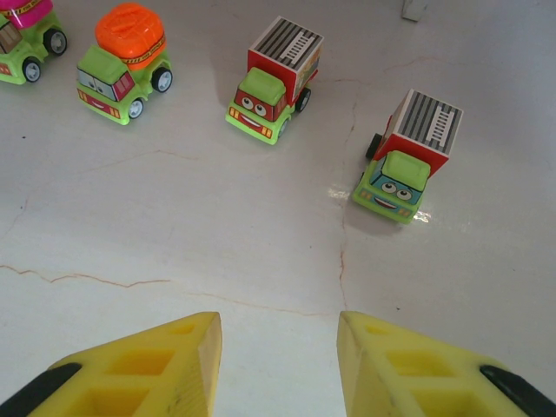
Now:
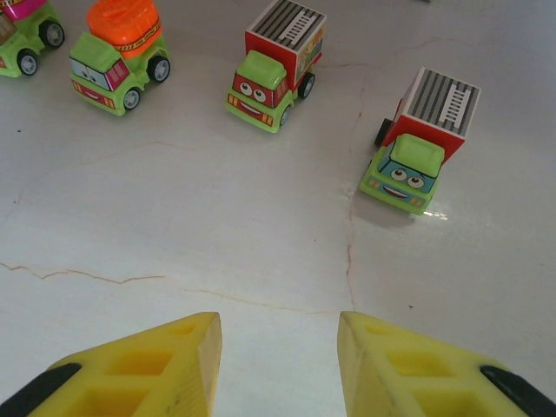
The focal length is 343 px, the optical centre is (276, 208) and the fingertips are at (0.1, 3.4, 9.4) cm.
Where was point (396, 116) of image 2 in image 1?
[387, 133]
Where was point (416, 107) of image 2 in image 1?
[406, 127]
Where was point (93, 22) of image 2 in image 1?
[101, 35]
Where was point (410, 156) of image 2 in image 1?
[399, 171]
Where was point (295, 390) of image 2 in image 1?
[294, 387]
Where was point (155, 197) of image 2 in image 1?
[159, 204]
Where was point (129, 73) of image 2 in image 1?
[135, 84]
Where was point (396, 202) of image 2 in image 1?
[386, 213]
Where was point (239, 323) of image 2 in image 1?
[239, 324]
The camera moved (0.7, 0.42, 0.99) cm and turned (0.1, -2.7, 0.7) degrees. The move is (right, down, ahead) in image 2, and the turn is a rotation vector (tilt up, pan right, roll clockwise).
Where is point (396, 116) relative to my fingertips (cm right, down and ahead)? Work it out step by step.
Same point in image 1: (387, 133)
Lens distortion: small
With the camera's turn undone = (387, 133) rotated by (-0.1, 2.7, -0.7) degrees = (404, 131)
Shift in y = 131 − 116 = 15 px
Pixels from centre = 131 − 208 = -77 px
Depth = (focal length × move down − pixels from centre × move ahead) / shift = (343 × 0.42 − (-77) × 0.99) / 15 = (144.06 − (-76.23)) / 15 = 220.29 / 15 = 14.7 cm
Right of the camera = (x − centre x) × depth / focal length = (396 − 276) × 14.7 / 343 = 5.1 cm
Down from the camera = (y − centre y) × depth / focal length = (116 − 208) × 14.7 / 343 = -3.9 cm
From the fingertips = (right, down, depth) − fingertips = (5.1, -3.9, 14.7) − (0.1, 3.4, 9.4) = (5.0, -7.3, 5.3) cm
Would the fingertips close on that exact spot? no
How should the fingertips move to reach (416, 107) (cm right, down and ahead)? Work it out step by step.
Same point in image 1: (406, 127)
Lens distortion: small
With the camera's turn undone = (406, 127) rotated by (-0.1, 2.7, -0.7) degrees = (424, 124)
Shift in y = 124 − 107 = 17 px
Pixels from centre = 124 − 208 = -84 px
Depth = (focal length × move down − pixels from centre × move ahead) / shift = (343 × 0.42 − (-84) × 0.99) / 17 = (144.06 − (-83.16)) / 17 = 227.22 / 17 = 13.4 cm
Right of the camera = (x − centre x) × depth / focal length = (416 − 276) × 13.4 / 343 = 5.5 cm
Down from the camera = (y − centre y) × depth / focal length = (107 − 208) × 13.4 / 343 = -3.9 cm
From the fingertips = (right, down, depth) − fingertips = (5.5, -3.9, 13.4) − (0.1, 3.4, 9.4) = (5.4, -7.3, 4.0) cm
Would the fingertips close on that exact spot? no
